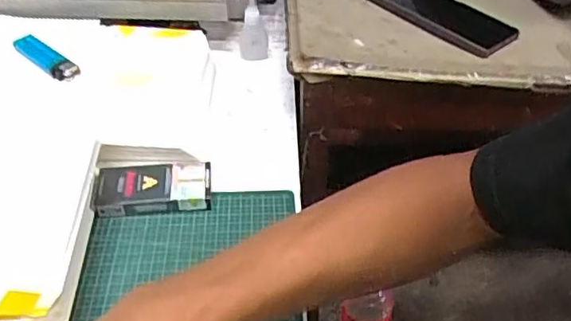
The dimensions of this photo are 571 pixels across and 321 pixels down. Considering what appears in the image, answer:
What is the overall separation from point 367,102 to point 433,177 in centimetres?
19.1

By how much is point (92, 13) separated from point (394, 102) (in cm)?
39.4

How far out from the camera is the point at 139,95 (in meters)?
0.637

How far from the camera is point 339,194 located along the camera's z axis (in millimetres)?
384

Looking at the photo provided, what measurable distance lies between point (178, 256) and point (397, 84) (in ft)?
0.842

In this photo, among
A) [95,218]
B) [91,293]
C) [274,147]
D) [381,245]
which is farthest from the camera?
[274,147]

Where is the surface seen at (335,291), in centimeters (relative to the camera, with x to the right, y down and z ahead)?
(3.3, 8.3, 35.9)

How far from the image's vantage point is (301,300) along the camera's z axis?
1.156ft

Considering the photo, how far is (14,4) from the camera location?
73.2 centimetres

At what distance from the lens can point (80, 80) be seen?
0.625 m

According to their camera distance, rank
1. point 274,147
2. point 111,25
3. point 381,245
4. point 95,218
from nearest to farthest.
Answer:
1. point 381,245
2. point 95,218
3. point 274,147
4. point 111,25

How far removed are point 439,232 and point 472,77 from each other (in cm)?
21.9

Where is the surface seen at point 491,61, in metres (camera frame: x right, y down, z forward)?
(0.206, -0.098, 0.549)

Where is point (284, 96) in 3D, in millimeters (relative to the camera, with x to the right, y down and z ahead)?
(1, -73, 662)

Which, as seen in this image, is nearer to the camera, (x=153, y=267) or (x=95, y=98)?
(x=153, y=267)

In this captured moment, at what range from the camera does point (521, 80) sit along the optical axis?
54.2 cm

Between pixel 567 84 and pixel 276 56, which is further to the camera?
pixel 276 56

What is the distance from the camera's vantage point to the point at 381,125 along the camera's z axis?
593mm

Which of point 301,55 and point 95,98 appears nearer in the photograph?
point 301,55

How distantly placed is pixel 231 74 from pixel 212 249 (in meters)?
0.261

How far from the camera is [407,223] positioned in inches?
14.37

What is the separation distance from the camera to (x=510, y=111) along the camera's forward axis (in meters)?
0.593

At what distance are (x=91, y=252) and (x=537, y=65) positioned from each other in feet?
1.493
